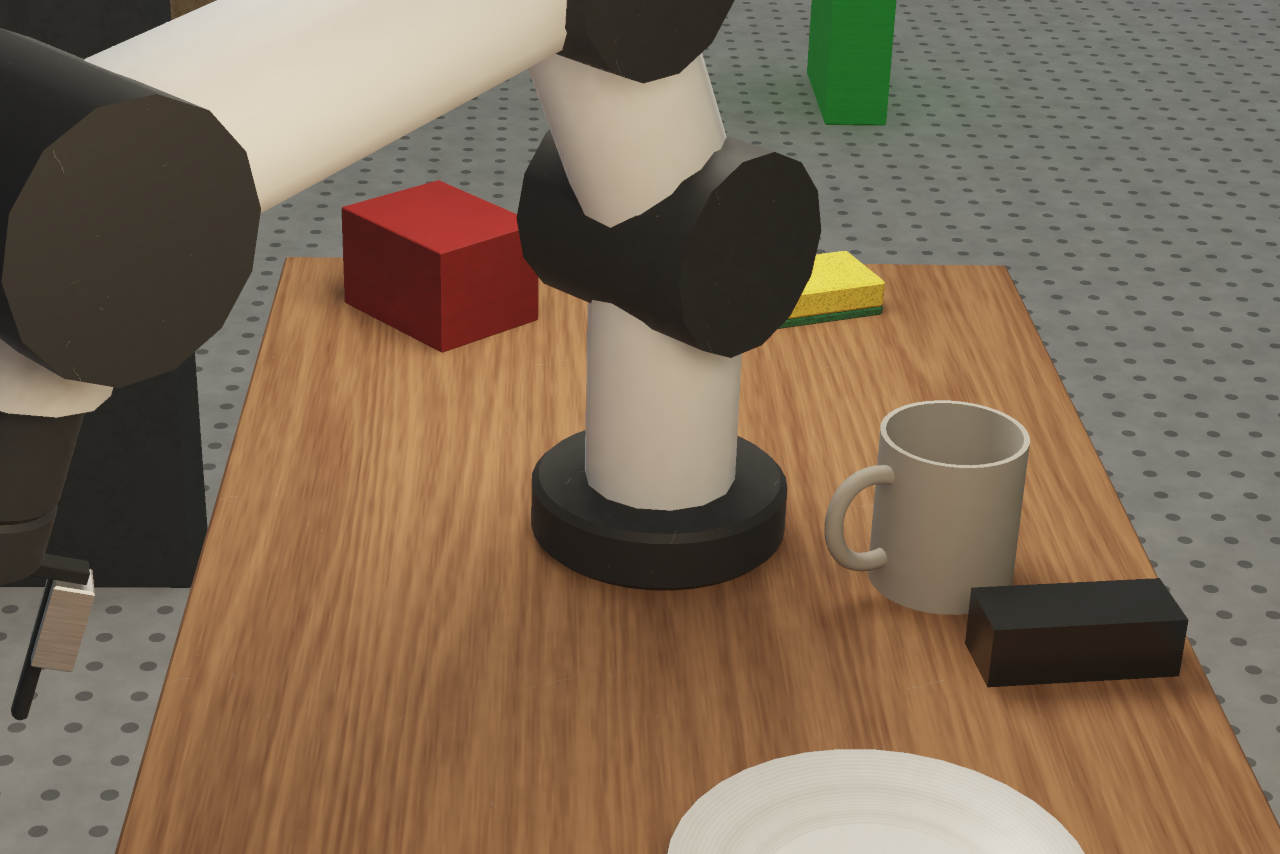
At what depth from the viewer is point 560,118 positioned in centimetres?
105.4

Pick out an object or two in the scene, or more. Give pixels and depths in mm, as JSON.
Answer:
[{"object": "mug", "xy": [938, 505], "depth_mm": 1118}, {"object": "box", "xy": [430, 282], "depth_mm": 1407}]

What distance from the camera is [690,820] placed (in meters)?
0.954

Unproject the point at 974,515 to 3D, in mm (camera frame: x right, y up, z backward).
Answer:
(174, -46, -1120)

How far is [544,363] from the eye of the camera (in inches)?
55.59

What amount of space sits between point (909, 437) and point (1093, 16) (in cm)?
392.1

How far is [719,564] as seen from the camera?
3.795 ft

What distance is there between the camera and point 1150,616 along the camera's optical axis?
3.561 feet

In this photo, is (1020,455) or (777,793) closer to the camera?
(777,793)

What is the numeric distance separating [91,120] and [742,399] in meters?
0.685

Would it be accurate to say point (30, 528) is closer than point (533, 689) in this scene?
Yes

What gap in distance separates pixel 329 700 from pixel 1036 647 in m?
0.352

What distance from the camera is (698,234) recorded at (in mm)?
1064

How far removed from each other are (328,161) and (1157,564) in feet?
6.503

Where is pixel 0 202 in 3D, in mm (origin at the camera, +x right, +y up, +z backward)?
(-218, 77, -736)

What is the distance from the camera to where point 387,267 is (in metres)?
1.438

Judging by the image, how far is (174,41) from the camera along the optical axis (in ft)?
2.716

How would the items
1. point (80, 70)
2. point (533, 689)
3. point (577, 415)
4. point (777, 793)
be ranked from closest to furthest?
1. point (80, 70)
2. point (777, 793)
3. point (533, 689)
4. point (577, 415)
